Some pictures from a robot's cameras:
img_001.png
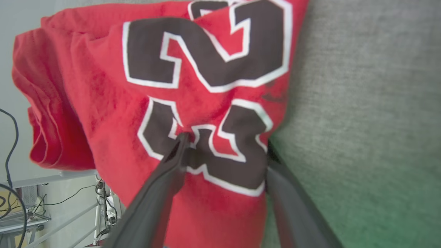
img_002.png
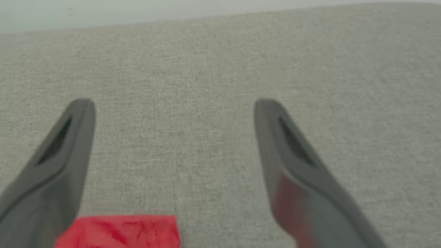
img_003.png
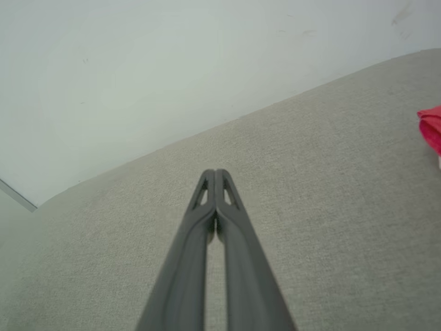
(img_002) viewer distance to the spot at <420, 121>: 27.8 centimeters
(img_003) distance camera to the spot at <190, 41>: 55.0 centimeters
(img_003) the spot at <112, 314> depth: 24.1 centimeters
